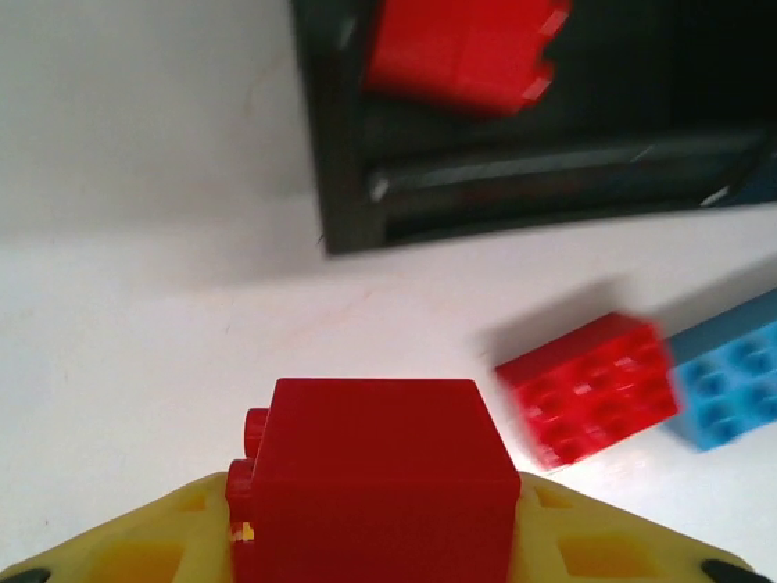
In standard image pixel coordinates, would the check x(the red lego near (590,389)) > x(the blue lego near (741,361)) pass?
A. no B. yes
A
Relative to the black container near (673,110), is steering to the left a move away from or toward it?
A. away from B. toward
A
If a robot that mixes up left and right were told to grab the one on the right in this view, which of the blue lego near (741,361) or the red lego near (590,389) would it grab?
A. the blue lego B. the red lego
B
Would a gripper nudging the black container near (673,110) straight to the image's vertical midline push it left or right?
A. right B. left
B
